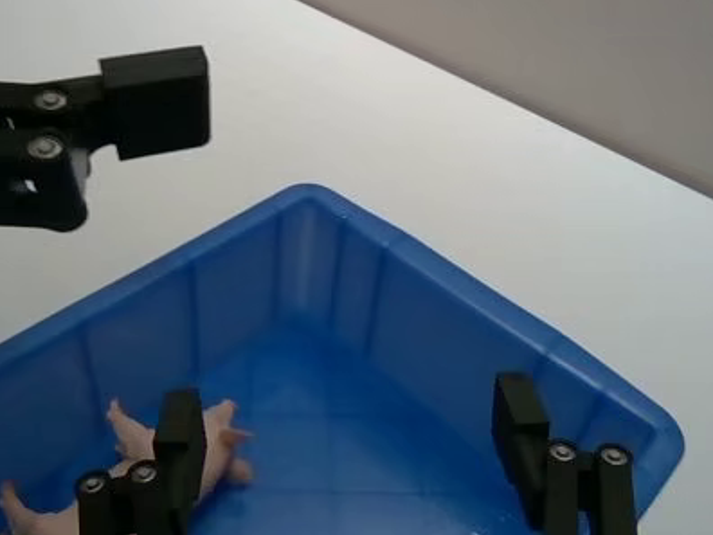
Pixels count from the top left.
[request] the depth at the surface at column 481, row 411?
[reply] Around 0.290 m.
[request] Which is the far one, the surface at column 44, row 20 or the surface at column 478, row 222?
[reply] The surface at column 44, row 20 is further away.
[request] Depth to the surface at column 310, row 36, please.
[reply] Its depth is about 0.558 m.
